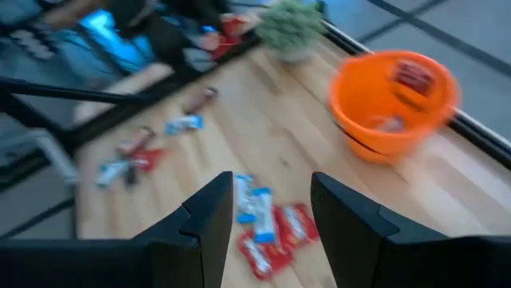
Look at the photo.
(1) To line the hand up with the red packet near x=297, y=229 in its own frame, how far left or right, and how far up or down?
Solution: 59 mm right, 223 mm down
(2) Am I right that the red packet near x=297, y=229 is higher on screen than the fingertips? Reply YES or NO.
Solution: NO
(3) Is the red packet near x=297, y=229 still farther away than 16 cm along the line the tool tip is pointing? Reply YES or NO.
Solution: YES
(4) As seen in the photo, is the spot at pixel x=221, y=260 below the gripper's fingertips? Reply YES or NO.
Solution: YES
